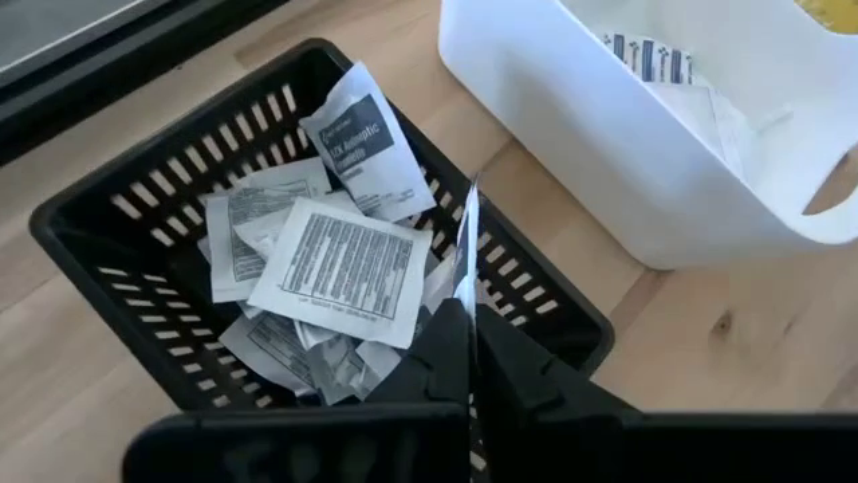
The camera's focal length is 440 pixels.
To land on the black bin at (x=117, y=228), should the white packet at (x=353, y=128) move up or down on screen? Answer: down
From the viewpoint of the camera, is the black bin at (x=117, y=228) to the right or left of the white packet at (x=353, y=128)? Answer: left
